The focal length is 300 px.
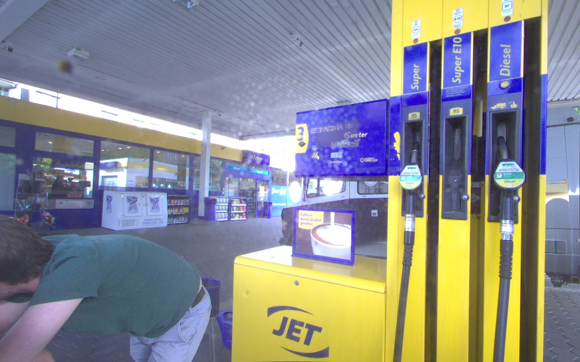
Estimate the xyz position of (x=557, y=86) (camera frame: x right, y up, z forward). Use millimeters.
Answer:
(1082, 392, 1202)

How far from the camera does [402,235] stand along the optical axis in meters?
5.07

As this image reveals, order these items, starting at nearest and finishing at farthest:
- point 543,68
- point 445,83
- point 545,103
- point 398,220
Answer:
point 545,103 → point 543,68 → point 445,83 → point 398,220

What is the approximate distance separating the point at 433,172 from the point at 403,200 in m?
0.18

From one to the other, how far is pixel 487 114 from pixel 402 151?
0.37 m

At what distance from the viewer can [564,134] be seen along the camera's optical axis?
1053mm

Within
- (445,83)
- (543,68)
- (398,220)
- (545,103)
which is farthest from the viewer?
(398,220)

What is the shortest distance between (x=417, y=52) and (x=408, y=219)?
427cm

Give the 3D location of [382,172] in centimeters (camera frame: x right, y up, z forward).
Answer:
(39, 6, 125)

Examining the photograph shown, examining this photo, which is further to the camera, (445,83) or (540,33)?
(445,83)

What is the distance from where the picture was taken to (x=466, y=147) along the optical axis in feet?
3.67

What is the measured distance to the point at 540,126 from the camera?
1.21 m

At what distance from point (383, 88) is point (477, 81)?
0.41 meters

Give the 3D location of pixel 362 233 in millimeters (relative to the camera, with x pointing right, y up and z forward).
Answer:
(1319, -828, 5447)

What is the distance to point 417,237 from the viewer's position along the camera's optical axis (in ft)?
16.2

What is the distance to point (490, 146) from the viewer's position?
3.48 ft

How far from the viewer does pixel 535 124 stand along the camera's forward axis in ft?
3.74

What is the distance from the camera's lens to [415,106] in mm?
1365

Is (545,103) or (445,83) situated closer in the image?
(545,103)

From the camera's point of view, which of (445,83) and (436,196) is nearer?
(436,196)

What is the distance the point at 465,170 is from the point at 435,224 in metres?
4.17

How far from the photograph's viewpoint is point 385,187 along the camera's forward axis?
1406 millimetres

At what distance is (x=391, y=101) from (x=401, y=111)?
2.5 inches
